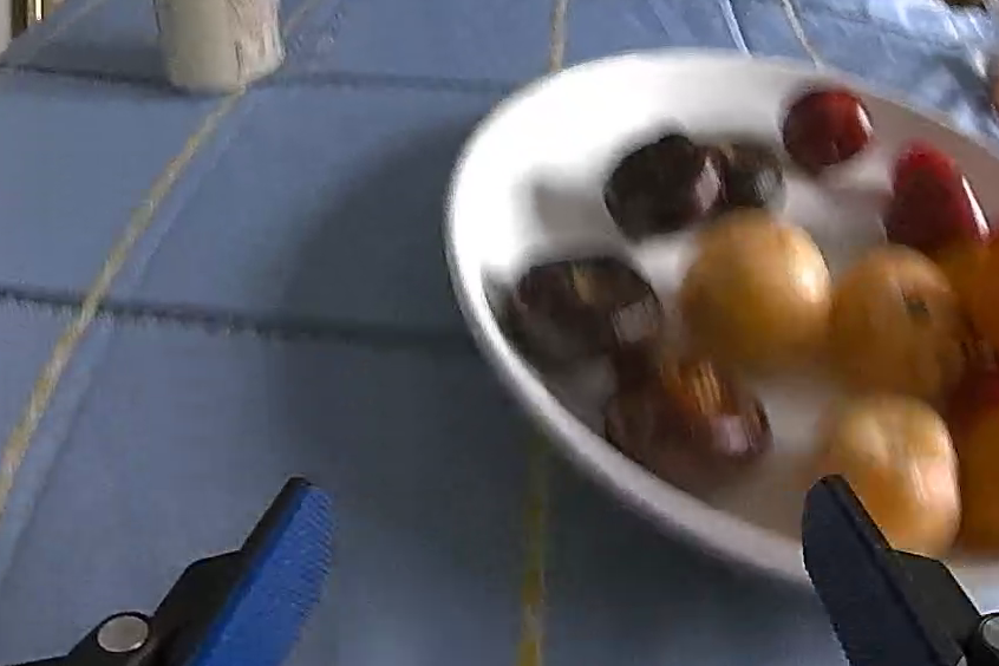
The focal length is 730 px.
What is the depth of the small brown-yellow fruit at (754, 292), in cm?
21.2
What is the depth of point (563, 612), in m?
0.162
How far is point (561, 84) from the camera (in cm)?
27.3
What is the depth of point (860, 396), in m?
0.200
